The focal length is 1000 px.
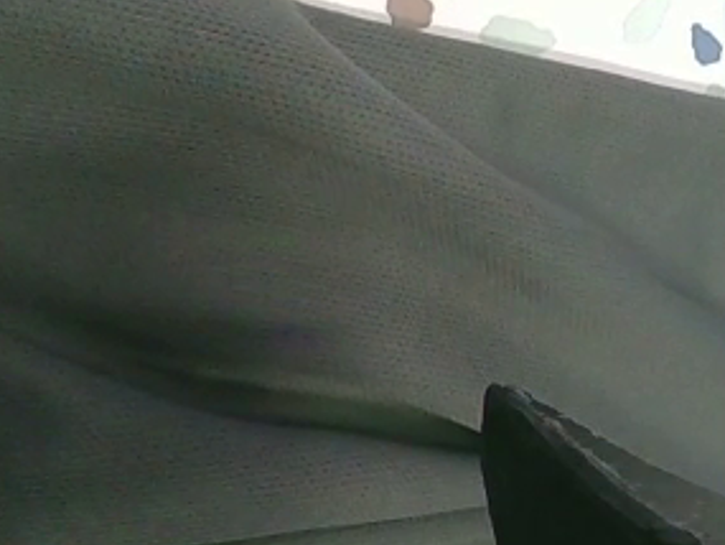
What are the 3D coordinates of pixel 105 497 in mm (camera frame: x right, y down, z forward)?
(-42, 37, 159)

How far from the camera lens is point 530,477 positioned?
5.04 inches

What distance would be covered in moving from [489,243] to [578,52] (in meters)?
0.047

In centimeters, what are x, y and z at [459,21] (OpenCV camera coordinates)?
(1.7, -4.6, 18.5)

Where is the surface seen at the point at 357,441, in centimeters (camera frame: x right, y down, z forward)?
(-0.1, 3.0, 18.1)

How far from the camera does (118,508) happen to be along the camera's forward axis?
161 mm

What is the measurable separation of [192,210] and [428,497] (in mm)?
76

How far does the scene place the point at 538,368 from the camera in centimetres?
19.9

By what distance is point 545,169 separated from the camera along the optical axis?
0.638ft

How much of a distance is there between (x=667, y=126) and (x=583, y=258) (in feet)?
0.119

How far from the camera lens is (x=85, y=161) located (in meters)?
0.141

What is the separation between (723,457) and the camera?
23.8 centimetres

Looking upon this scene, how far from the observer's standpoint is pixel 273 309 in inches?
6.47

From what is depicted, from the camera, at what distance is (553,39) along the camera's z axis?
196 millimetres

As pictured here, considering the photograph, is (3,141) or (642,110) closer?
(3,141)

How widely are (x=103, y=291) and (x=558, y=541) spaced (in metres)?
0.076

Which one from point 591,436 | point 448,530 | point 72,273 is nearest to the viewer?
point 591,436

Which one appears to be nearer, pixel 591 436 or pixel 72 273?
pixel 591 436

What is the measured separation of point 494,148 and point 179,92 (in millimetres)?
68

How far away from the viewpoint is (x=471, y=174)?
0.174m

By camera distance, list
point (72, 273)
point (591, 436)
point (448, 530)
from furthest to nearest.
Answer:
point (448, 530)
point (72, 273)
point (591, 436)

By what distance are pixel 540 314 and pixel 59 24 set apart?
107 millimetres

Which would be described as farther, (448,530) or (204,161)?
(448,530)
